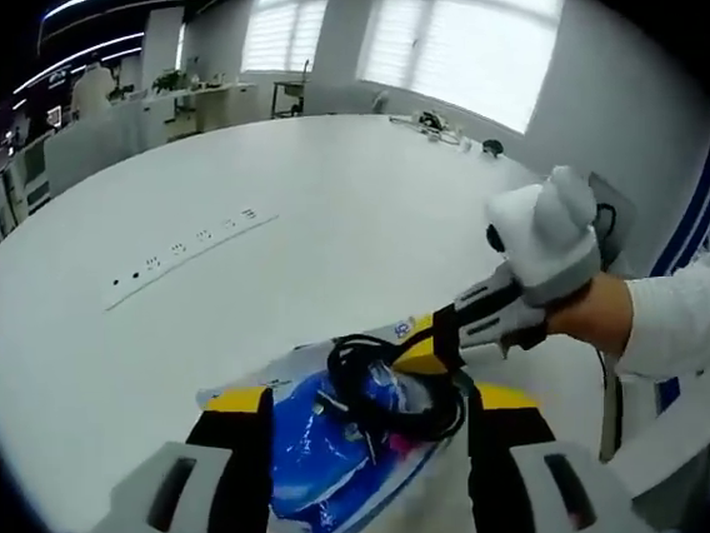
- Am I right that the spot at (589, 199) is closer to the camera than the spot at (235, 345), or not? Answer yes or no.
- yes
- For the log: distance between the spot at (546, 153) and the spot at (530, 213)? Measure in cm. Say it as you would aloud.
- two hundred seventeen centimetres
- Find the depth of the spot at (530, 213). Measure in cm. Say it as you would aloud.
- thirteen centimetres
